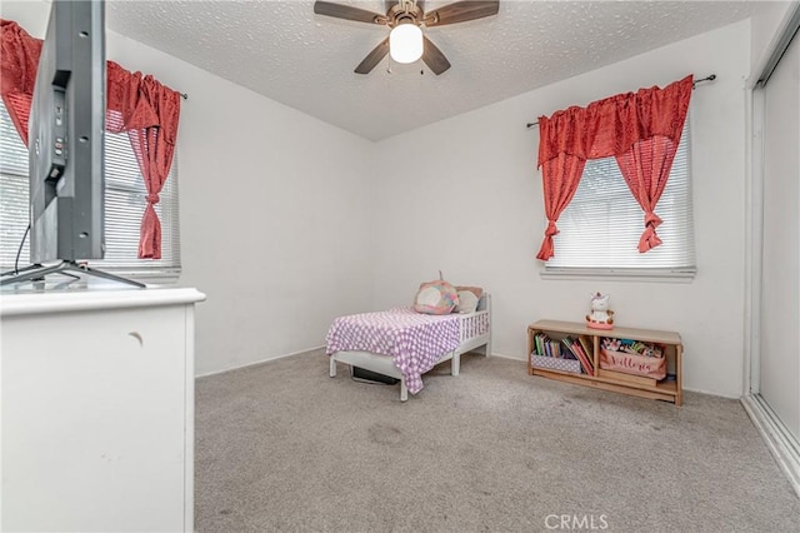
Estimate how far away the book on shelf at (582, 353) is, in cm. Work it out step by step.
Edges: (578, 337), (591, 375)
Physical span: about 30.6 cm
Span in the image = sqrt((591 - 578)^2 + (375 - 337)^2) = 40 px
Focal length: about 340 px
Depth = focal length * physical span / span in the image = 340 * 30.6 / 40 = 260.1 cm
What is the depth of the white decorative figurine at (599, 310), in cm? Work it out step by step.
Edges: (600, 292), (600, 329)
Physical span: about 28.3 cm
Span in the image = 329 - 292 = 37 px
Depth = focal length * physical span / span in the image = 340 * 28.3 / 37 = 260.1 cm
